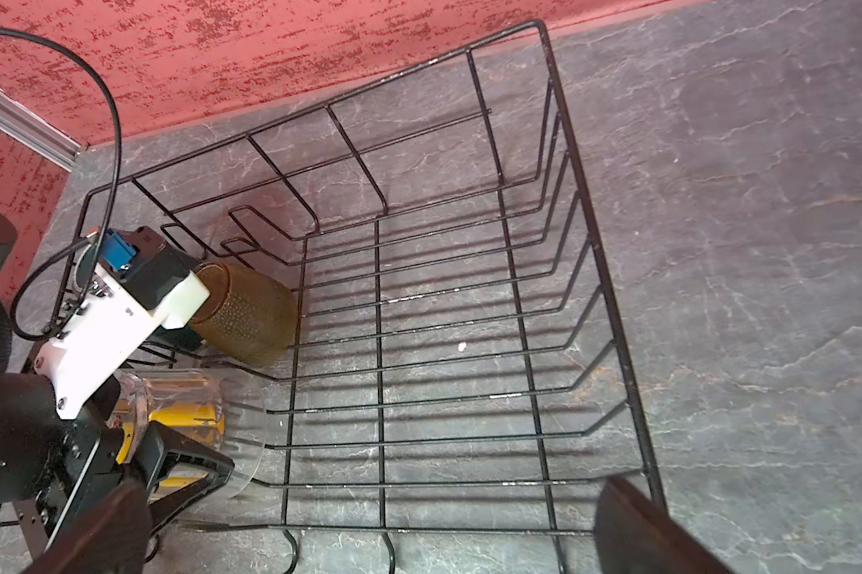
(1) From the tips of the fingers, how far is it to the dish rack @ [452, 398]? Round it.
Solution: About 25 cm.
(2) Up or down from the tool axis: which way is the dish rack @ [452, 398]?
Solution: Down.
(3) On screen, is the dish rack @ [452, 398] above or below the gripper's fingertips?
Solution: Above.
